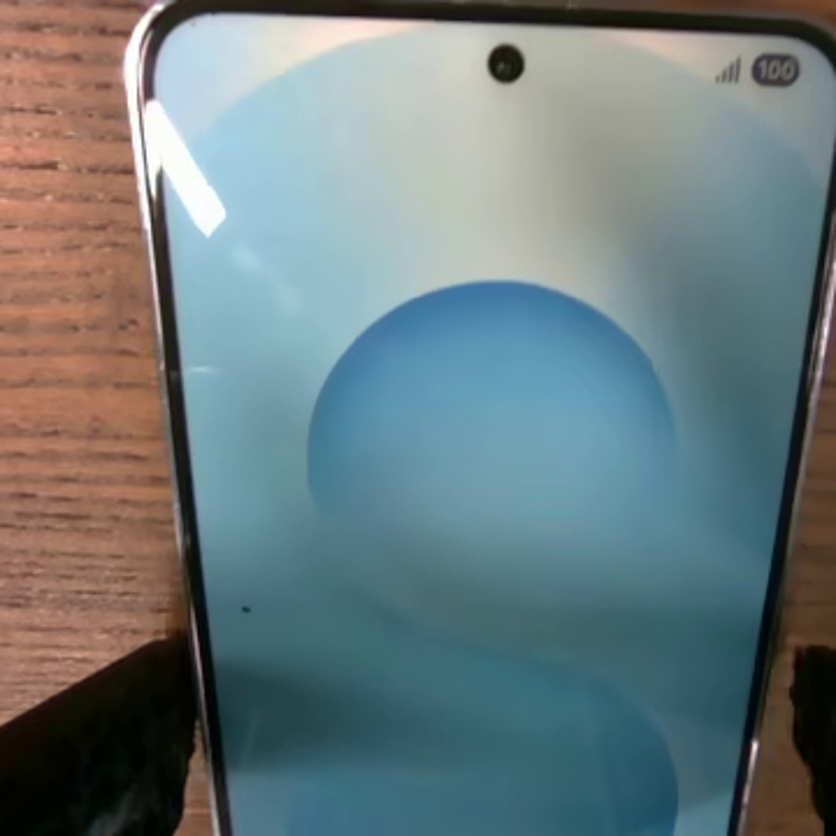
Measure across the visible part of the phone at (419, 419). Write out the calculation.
True size ≈ 7.6 cm
Edges: (170, 419), (809, 419)
Size in the image = 809 − 170 = 639 px
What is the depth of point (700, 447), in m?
0.090
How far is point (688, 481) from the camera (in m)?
0.091
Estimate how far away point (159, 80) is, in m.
0.077
